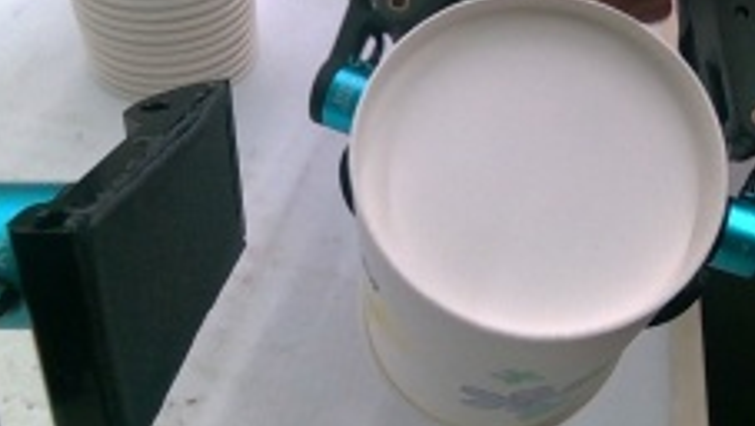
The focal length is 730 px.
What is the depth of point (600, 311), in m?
0.102
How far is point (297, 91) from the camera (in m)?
0.317
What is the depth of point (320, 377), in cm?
22.4
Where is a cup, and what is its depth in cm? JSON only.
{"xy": [537, 151], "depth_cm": 11.1}
